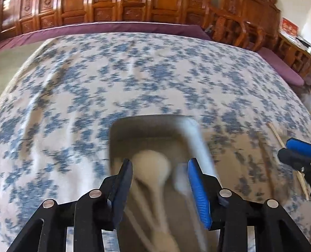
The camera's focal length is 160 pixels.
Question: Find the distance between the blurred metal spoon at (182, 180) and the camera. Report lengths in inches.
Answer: 8.7 inches

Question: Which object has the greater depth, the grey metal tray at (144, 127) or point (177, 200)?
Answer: the grey metal tray at (144, 127)

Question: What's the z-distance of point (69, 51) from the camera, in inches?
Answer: 16.8 inches

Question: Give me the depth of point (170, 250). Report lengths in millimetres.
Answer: 158 millimetres

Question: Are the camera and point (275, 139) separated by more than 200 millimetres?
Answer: yes

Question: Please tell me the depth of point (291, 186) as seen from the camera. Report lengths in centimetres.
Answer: 22.4 centimetres

